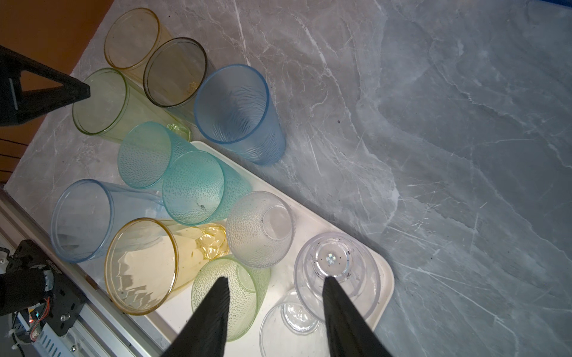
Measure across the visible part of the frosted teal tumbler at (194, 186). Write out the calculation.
True span ≈ 8.5 cm
Edges: (171, 165), (227, 215)
Span in the image = √((227 − 171)² + (215 − 165)²) = 75 px
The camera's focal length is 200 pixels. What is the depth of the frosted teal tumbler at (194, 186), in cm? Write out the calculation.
Distance from the camera = focal length × true span ÷ span in the image = 200 × 8.5 ÷ 75 = 22.7 cm
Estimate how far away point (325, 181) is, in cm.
31.1
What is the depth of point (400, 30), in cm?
32.8
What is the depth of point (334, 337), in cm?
7.8
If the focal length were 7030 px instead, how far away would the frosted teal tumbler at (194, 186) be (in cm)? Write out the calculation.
Distance from the camera = focal length × true span ÷ span in the image = 7030 × 8.5 ÷ 75 = 796.7 cm
